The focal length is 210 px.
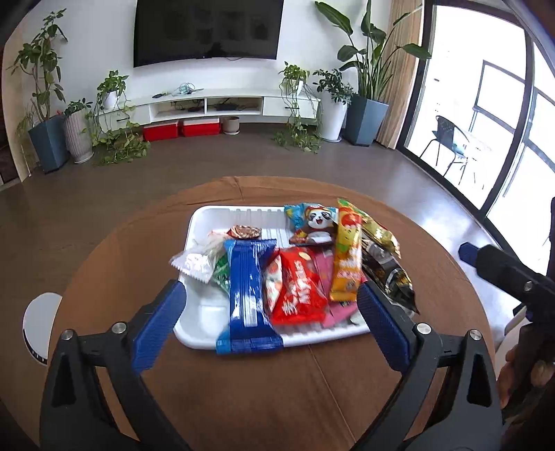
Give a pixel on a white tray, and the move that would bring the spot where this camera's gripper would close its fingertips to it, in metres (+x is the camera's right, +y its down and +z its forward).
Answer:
(201, 222), offset (-0.101, -0.036, 0.171)

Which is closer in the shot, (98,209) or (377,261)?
(377,261)

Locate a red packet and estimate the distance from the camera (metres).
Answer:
(298, 288), 0.219 metres

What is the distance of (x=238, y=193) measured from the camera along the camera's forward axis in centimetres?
41.0

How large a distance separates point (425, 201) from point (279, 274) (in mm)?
1861

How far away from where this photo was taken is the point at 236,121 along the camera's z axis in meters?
1.785

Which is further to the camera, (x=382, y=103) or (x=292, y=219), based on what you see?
(x=382, y=103)

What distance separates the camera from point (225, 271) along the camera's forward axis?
246 millimetres

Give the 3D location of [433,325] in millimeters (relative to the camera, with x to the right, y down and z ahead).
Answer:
(239, 150, 221)

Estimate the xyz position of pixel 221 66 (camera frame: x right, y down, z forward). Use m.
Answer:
(-0.453, -1.429, 1.534)

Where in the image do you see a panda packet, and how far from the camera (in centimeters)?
(314, 222), 27.7 centimeters

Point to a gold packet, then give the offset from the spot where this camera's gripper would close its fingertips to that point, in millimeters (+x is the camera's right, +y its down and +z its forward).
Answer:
(380, 232), offset (153, -22, 142)

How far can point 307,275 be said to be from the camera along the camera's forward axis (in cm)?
23.0

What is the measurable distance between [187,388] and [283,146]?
5.915 feet

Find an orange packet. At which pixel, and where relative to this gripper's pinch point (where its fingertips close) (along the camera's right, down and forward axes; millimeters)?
[347,253], offset (89, 1, 108)

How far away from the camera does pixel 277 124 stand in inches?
77.01

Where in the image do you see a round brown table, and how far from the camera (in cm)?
(104,278), 22.7 cm

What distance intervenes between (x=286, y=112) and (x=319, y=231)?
1765 millimetres

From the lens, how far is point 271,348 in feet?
0.582

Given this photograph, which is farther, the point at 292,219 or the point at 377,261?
the point at 292,219

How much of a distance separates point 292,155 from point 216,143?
2.127ft

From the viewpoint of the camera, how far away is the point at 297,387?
0.171 m

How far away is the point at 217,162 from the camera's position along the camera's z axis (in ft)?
4.719
